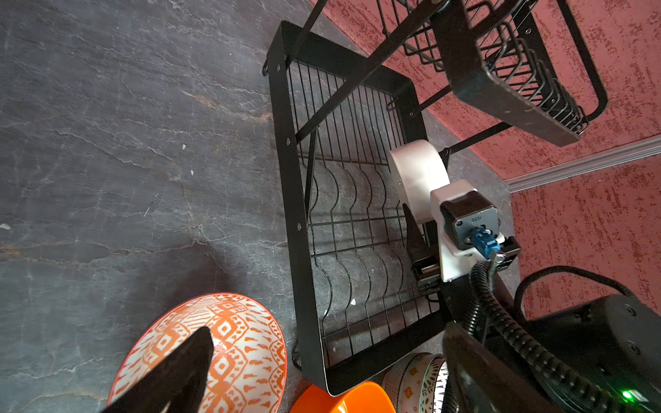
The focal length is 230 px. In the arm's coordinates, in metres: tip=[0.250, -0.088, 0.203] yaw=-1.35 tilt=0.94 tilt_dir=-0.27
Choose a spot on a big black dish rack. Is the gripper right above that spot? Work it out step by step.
Big black dish rack: pixel (354, 334)
Spot straight below the gripper: (237, 311)
Gap right in the image ~ 0.176 m
Gap up in the image ~ -0.041 m
Image right, in the arm's axes = (cos(yaw), sin(yaw)) = (cos(-1.35), sin(-1.35)) = (0.219, -0.976)
Image up, in the arm's axes = (-sin(yaw), cos(yaw)) = (0.976, 0.219)
Move = gap right * image right + gap up * image up = 0.176 * (0.219, -0.976) + (-0.041) * (0.976, 0.219) = (-0.001, -0.181) m
New position = tip + move = (0.250, -0.088) + (-0.001, -0.181) = (0.249, -0.269) m
Length of the move = sqrt((-0.001)**2 + (-0.181)**2) = 0.181 m
Lined up (within 0.02 m)? 0.181 >= 0.02, so no
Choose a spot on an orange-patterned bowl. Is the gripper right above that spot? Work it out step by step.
Orange-patterned bowl: pixel (246, 377)
Spot straight below the gripper: (237, 311)
Gap right in the image ~ 0.019 m
Gap up in the image ~ -0.054 m
Image right, in the arm's axes = (cos(yaw), sin(yaw)) = (cos(-1.35), sin(-1.35)) = (0.219, -0.976)
Image up, in the arm's axes = (-sin(yaw), cos(yaw)) = (0.976, 0.219)
Move = gap right * image right + gap up * image up = 0.019 * (0.219, -0.976) + (-0.054) * (0.976, 0.219) = (-0.049, -0.030) m
New position = tip + move = (0.250, -0.088) + (-0.049, -0.030) = (0.201, -0.118) m
Length of the move = sqrt((-0.049)**2 + (-0.030)**2) = 0.057 m
Lined up (within 0.02 m)? 0.057 >= 0.02, so no
